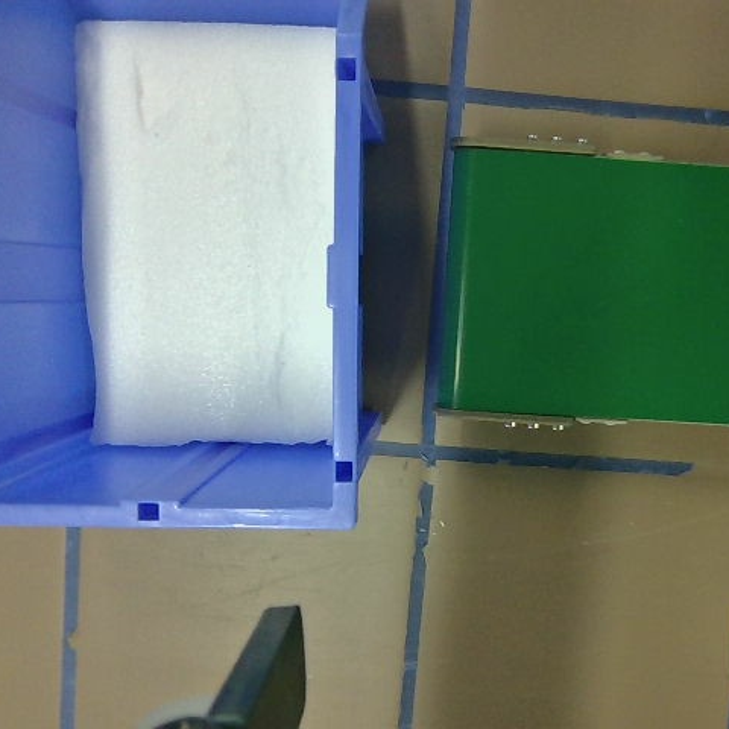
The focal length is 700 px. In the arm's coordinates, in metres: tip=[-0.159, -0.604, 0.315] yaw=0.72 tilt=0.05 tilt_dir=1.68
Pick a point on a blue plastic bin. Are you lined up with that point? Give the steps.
Blue plastic bin: at (37, 471)
Where the gripper would land: (466, 418)
Offset right in the picture ≈ -0.243 m
Offset up in the picture ≈ -0.010 m
Picture right, in the arm's axes = (cos(yaw), sin(yaw)) = (cos(0.72), sin(0.72)) = (0.752, 0.659)
Picture up, in the arm's axes = (-sin(yaw), cos(yaw)) = (-0.659, 0.752)
Move = offset right * picture right + offset up * picture up = -0.243 * (0.752, 0.659) + (-0.010) * (-0.659, 0.752) = (-0.176, -0.168) m
Target = tip + move = (-0.159, -0.604) + (-0.176, -0.168) = (-0.335, -0.772) m
Length of the move = sqrt((-0.176)^2 + (-0.168)^2) = 0.243 m
Lined up (within 0.02 m)? 0.243 >= 0.02, so no
